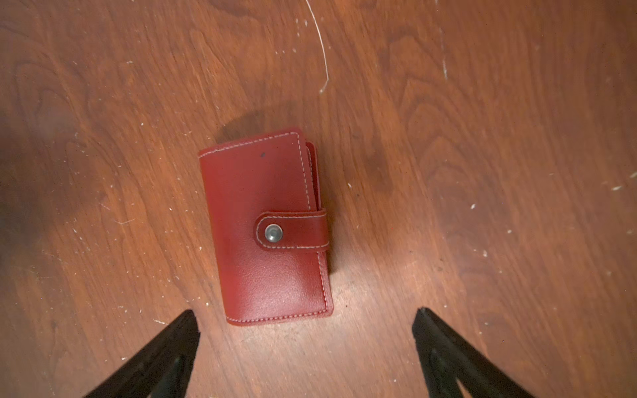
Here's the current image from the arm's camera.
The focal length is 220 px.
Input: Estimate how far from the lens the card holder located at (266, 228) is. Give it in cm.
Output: 13 cm, roughly.
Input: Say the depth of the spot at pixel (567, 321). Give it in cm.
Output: About 13 cm from the camera.
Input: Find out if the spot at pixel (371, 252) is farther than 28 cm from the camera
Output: No
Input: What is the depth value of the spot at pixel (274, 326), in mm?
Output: I'd estimate 168 mm.
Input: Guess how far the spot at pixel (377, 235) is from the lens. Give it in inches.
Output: About 6 in.
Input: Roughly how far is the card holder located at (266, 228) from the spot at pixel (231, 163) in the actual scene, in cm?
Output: Best guess: 4 cm.
